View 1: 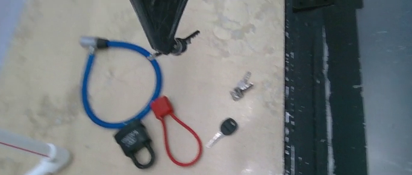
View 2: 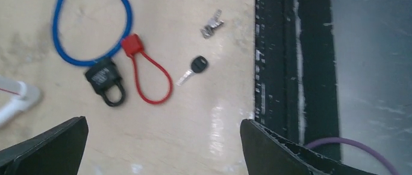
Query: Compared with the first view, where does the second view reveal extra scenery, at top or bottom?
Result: Bottom
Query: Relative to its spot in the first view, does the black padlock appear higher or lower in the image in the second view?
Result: Higher
